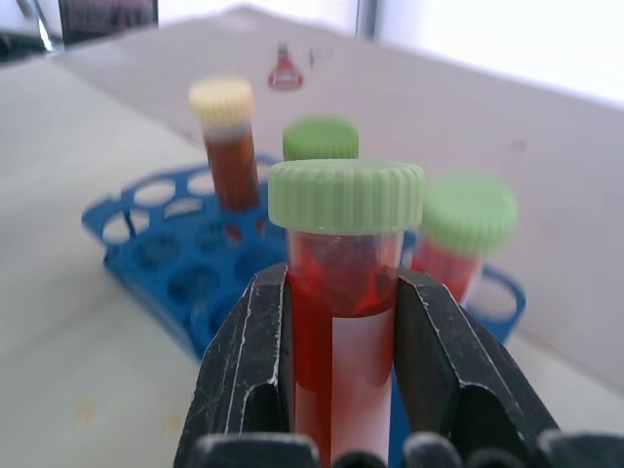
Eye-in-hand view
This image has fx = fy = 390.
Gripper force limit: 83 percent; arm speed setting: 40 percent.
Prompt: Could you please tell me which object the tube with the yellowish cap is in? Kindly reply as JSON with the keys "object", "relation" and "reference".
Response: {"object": "tube with yellowish cap", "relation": "in", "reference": "blue rack"}

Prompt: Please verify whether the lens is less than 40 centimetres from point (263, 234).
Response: yes

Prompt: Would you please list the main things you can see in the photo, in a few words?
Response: Capped tubes, a blue rack, black gripper fingers

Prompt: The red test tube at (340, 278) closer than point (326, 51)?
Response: yes

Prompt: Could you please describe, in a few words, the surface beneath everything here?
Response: A pale, off-white surface

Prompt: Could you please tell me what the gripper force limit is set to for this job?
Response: The gripper force limit is set to 83 percent.

